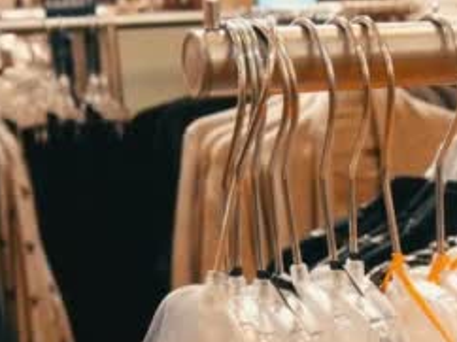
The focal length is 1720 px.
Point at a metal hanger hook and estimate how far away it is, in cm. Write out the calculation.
Location: (452, 129)
Opposite edges: (439, 256), (448, 21)
Span in the image = √((448 - 439)² + (256 - 21)²) = 235 px
Physical span ≈ 10.9 cm
Depth = focal length × physical span / span in the image = 1720 × 10.9 / 235 = 79.8 cm
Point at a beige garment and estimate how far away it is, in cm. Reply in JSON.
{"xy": [301, 171], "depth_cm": 139.7}
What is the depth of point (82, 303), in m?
1.58
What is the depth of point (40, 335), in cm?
144.4
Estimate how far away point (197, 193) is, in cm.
143.1
